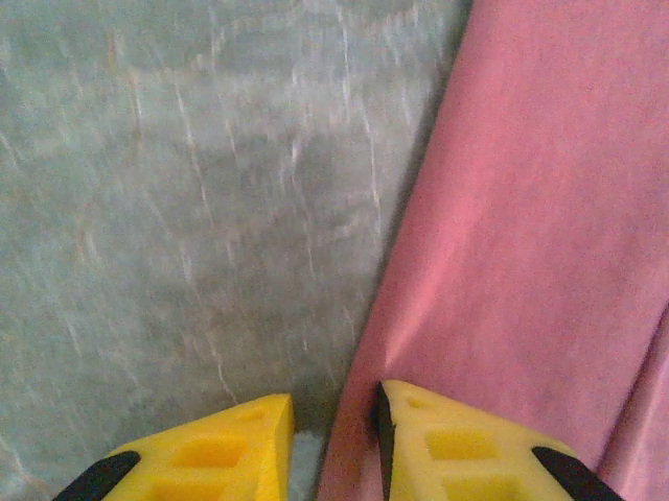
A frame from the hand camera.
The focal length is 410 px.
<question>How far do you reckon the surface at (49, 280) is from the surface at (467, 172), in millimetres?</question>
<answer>Around 88 millimeters.</answer>
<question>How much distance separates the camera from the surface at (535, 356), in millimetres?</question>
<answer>Somewhere near 98 millimeters.</answer>
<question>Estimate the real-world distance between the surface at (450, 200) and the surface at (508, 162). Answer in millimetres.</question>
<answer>Somewhere around 16 millimeters.</answer>
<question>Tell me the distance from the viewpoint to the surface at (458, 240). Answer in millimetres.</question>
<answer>The camera is 89 millimeters from the surface at (458, 240).</answer>
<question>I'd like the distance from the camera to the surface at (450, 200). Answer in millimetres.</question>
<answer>Depth: 87 millimeters.</answer>
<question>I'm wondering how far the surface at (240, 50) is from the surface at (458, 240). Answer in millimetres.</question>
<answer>I'd say 59 millimeters.</answer>
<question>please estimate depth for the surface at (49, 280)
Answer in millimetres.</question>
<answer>It's 81 millimeters away.</answer>
